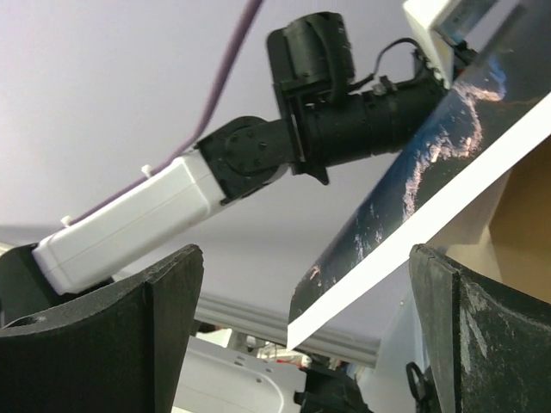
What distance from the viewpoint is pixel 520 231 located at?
302 mm

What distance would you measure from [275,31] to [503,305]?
293 millimetres

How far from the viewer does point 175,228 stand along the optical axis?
33.3cm

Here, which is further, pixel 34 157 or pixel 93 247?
pixel 34 157

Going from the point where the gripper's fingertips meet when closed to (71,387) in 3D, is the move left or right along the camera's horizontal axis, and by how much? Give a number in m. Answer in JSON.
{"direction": "left", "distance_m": 0.049}

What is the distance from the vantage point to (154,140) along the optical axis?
572 mm

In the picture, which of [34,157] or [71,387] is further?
[34,157]

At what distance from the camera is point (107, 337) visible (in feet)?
0.27

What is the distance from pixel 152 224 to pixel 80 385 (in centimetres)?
27.1

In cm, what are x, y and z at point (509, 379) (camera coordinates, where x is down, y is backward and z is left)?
(3.6, -7.1, -4.8)

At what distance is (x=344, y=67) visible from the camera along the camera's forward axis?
0.30m

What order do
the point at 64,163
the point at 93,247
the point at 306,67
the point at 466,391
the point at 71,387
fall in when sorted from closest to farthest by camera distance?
the point at 71,387, the point at 466,391, the point at 306,67, the point at 93,247, the point at 64,163

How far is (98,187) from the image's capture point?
65.8 cm

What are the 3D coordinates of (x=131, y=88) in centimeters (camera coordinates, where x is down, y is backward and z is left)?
(-16.2, -53.2, 19.6)

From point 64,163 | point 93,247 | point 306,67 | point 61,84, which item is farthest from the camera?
point 64,163

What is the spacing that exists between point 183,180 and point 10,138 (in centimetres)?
49.1

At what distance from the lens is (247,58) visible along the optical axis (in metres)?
0.47

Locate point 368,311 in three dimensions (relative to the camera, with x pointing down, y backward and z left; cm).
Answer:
(19.1, -66.6, -17.1)

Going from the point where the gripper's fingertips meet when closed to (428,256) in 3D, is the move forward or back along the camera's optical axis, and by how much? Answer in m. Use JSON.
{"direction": "back", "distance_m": 0.026}

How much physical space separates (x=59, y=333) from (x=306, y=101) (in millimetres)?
274

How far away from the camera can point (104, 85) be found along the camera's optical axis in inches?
21.34

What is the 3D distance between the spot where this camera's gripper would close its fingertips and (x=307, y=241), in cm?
46.6

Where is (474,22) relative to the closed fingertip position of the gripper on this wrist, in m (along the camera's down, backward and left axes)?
(-0.143, -0.094, -0.123)

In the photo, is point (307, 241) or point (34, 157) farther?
point (34, 157)

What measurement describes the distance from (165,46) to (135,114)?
0.12m

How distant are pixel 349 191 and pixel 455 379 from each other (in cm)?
44.7

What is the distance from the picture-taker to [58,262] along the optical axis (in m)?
0.35
